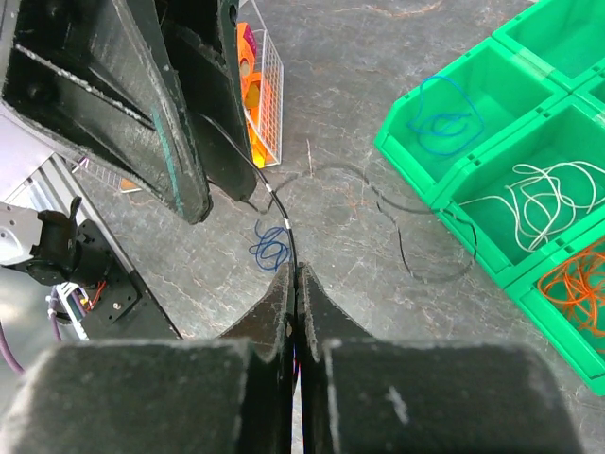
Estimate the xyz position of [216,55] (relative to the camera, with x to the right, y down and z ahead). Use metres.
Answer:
(-0.035, -0.072, 0.154)

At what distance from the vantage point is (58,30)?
0.13 m

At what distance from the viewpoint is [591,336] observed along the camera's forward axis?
14.62 inches

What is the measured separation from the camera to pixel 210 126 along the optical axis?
16.4 centimetres

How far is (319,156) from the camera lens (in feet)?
1.81

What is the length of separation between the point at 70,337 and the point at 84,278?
0.353 feet

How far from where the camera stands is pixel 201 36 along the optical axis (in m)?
0.15

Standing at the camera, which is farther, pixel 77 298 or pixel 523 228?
pixel 77 298

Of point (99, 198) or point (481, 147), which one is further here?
point (99, 198)

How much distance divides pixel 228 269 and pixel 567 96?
1.507ft

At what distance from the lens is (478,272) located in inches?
16.92

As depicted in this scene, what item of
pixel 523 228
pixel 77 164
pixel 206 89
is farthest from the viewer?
pixel 77 164

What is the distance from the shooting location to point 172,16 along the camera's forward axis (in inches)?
6.14

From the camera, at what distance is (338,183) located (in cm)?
52.6

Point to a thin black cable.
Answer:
(291, 240)

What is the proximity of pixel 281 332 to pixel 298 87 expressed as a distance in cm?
58.9

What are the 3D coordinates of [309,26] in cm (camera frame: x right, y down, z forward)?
(1.6, -36.0, 65.6)

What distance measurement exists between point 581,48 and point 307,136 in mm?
385
